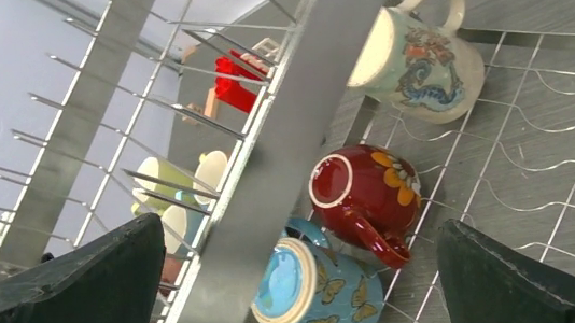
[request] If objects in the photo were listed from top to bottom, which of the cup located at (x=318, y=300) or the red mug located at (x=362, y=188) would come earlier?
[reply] the red mug
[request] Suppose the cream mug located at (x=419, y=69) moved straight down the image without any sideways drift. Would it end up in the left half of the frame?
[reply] no
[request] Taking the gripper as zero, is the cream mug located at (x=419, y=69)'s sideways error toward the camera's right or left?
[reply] right
